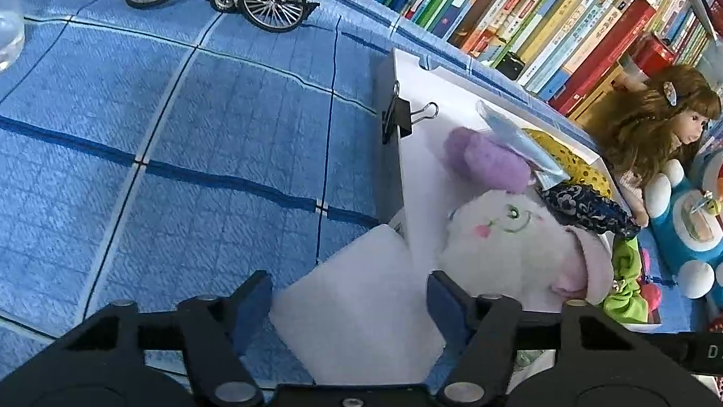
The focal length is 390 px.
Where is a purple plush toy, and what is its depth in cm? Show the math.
Location: (474, 158)
Endpoints: (475, 181), (497, 144)
Span in the image = sqrt((497 - 475)^2 + (181 - 144)^2) = 43 px
True span ≈ 2.9 cm
Depth = focal length * true span / span in the image = 390 * 2.9 / 43 = 26.3 cm
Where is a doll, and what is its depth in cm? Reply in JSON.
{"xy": [648, 125], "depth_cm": 42.7}
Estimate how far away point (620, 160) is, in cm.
46.5
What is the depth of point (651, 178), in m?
0.433
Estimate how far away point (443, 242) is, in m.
0.234
